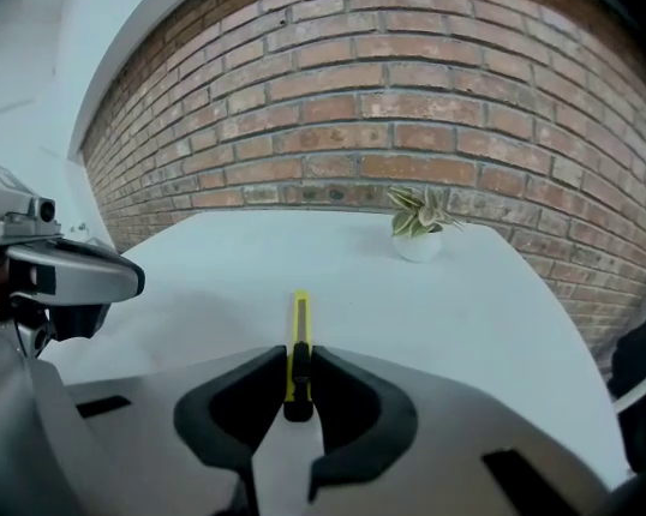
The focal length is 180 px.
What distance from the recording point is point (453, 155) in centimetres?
28.1

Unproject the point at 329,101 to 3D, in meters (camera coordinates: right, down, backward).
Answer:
(0.020, -0.304, -0.290)

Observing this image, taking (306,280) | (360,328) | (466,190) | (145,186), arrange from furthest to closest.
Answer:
1. (145,186)
2. (466,190)
3. (306,280)
4. (360,328)

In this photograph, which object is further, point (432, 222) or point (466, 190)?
point (466, 190)

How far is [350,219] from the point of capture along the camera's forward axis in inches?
14.01

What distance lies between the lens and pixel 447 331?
0.431 ft

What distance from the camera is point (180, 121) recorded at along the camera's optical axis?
14.54 inches

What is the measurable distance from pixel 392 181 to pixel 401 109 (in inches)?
5.44

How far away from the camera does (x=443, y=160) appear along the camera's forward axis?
0.291 metres

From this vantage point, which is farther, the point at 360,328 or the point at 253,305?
the point at 253,305

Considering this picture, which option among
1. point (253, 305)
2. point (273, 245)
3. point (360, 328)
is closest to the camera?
point (360, 328)

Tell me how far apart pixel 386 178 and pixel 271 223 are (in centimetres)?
24.8

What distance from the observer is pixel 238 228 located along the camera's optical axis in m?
0.353

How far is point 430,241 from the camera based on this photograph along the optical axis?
0.191 meters

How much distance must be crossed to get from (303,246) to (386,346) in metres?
0.182

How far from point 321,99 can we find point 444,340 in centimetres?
42.3

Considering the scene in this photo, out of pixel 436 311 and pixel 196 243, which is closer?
pixel 436 311

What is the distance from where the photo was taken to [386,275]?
0.658ft

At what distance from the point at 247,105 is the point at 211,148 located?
0.160 m

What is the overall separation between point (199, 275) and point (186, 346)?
0.117 m

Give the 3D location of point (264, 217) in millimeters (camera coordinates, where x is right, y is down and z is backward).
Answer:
(-133, -94, -399)

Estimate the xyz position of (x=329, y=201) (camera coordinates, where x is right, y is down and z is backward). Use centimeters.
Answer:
(1.6, -12.8, -39.8)

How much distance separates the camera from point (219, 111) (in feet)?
1.112
